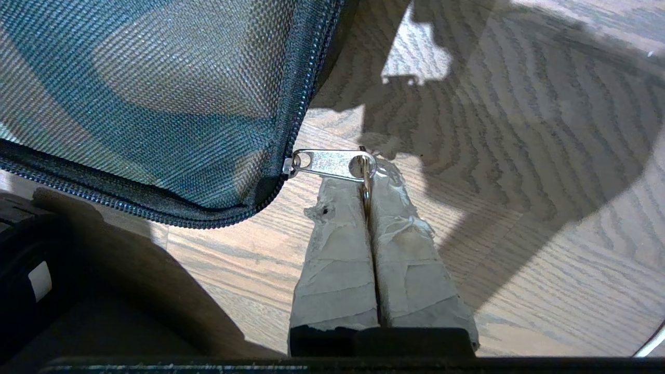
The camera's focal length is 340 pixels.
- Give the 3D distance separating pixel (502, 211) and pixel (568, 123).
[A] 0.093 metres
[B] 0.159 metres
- [A] 0.093 metres
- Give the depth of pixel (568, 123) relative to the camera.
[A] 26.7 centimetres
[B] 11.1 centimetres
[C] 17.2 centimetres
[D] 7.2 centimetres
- [A] 26.7 centimetres
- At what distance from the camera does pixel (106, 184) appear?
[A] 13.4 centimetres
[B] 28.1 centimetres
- [A] 13.4 centimetres
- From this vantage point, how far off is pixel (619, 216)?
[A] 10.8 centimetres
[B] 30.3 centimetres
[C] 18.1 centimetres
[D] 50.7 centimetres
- [B] 30.3 centimetres
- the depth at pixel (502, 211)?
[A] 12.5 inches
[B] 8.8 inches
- [A] 12.5 inches
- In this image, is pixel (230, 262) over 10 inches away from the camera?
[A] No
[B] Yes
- [B] Yes
